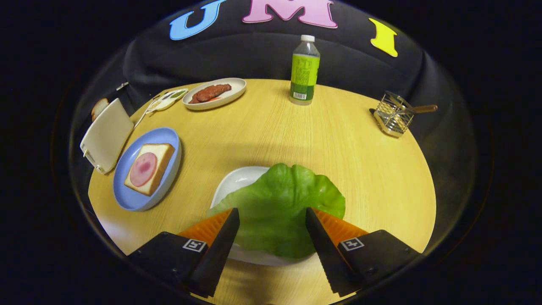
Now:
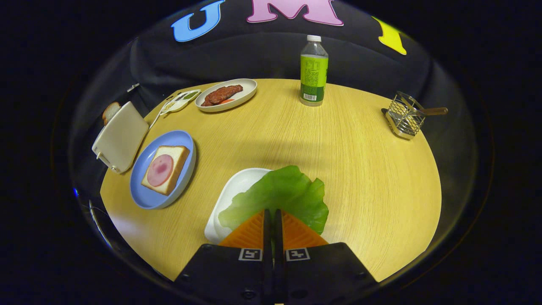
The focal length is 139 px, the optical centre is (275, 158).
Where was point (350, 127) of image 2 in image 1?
[340, 126]
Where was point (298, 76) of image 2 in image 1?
[288, 75]
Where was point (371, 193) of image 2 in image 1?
[366, 189]
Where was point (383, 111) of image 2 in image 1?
[371, 111]
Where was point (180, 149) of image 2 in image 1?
[165, 147]
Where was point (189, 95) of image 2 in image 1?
[176, 94]
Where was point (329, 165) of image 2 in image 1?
[321, 162]
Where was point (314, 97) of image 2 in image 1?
[304, 96]
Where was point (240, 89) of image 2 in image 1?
[229, 88]
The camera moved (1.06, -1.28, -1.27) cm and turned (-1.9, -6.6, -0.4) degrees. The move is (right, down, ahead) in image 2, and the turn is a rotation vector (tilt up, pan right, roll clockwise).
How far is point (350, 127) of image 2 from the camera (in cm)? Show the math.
In image 1: (340, 126)
Lens distortion: too large to triangulate
Depth ≈ 28.0 cm
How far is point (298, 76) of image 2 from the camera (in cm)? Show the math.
In image 1: (288, 75)
Lens distortion: too large to triangulate
Depth ≈ 47.9 cm
